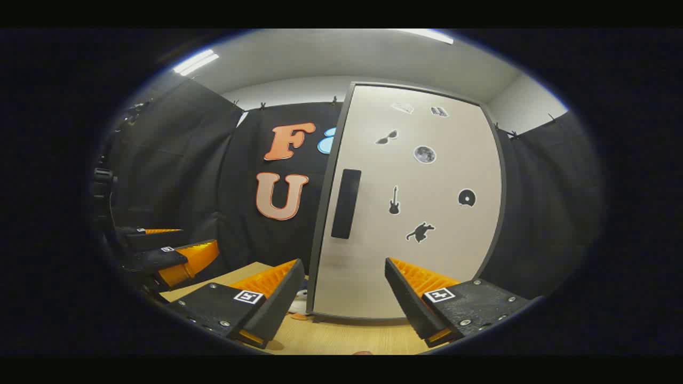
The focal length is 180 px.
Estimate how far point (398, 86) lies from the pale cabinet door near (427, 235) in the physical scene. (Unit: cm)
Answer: About 43.8 cm
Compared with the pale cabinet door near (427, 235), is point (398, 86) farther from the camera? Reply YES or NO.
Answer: YES
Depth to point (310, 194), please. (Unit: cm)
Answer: About 89.7 cm
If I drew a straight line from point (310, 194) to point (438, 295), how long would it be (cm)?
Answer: About 86.6 cm
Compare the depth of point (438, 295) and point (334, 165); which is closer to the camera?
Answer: Point (438, 295)
